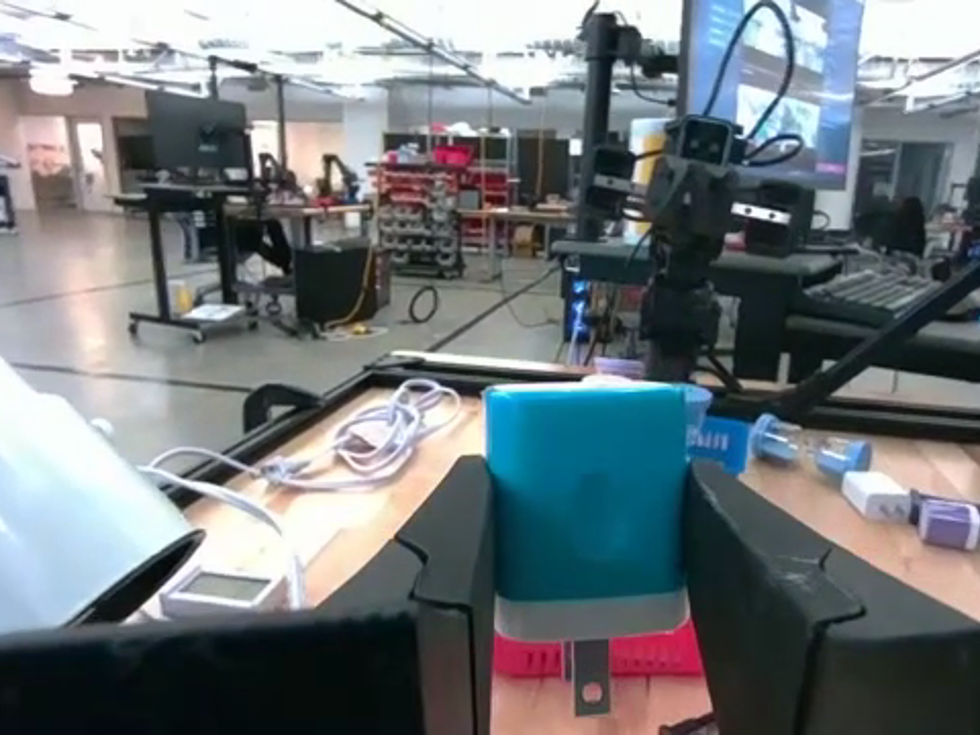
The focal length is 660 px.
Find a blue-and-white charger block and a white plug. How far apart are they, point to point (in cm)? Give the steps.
Blue-and-white charger block: pixel (586, 442), depth: about 9.5 cm
White plug: pixel (876, 497), depth: about 52.7 cm
Difference across the image: about 27.2 cm
Depth difference = 52.7 - 9.5 = 43.2 cm
Distance = sqrt(difference across the image^2 + depth difference^2) = sqrt(27.2^2 + 43.2^2) = 51.0 cm
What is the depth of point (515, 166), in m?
5.086
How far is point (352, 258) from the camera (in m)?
4.259
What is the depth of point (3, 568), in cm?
25.4
